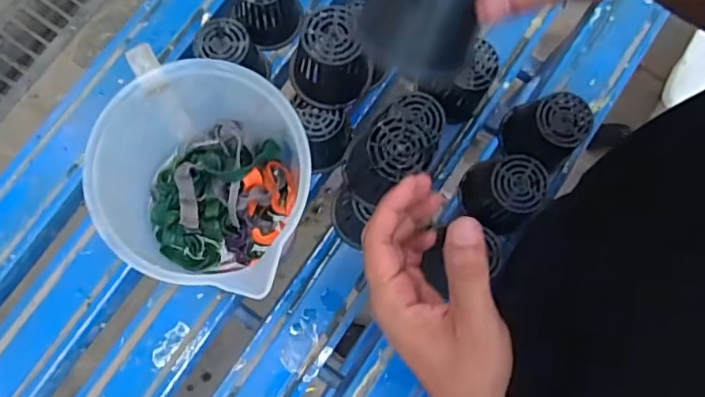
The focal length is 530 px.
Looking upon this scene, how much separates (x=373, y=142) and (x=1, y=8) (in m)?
1.526

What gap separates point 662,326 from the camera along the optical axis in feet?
1.364

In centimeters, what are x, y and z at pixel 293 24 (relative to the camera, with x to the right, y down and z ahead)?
(-6.8, -19.3, 59.9)

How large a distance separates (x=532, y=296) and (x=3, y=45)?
1.565 m

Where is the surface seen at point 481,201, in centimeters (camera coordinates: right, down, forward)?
(13.7, 0.4, 58.8)

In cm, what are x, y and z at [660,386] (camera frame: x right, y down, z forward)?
(22.2, 13.7, 40.0)

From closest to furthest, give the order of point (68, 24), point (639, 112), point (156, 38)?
point (156, 38) < point (68, 24) < point (639, 112)

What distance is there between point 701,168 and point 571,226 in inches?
3.75

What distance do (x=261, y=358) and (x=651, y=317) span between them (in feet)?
1.114

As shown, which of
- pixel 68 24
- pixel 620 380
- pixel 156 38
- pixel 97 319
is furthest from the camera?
pixel 68 24

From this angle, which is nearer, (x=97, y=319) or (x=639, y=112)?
(x=97, y=319)

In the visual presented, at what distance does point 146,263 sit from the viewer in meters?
0.328

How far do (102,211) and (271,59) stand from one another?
0.315m

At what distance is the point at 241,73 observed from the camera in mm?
363

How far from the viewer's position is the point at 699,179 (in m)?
0.416

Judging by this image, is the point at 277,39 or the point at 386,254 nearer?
the point at 386,254

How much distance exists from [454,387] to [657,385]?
0.195 metres

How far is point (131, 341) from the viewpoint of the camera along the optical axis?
51.0cm

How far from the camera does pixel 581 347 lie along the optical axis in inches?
16.53

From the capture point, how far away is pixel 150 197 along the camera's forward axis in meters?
0.428

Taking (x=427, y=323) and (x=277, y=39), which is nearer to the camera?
(x=427, y=323)

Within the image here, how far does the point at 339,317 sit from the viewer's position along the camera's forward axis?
541mm

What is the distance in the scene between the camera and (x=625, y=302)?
0.427 meters
